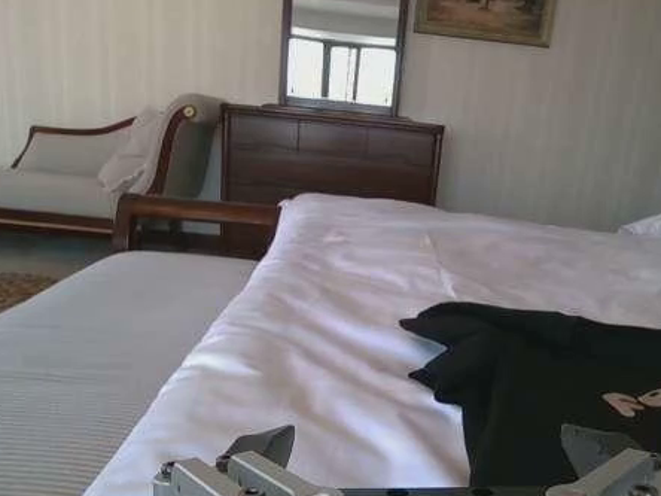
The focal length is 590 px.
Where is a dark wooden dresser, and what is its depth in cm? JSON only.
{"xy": [283, 152], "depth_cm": 305.5}
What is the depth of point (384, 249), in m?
1.073
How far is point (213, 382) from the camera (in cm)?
50.2
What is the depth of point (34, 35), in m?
3.263
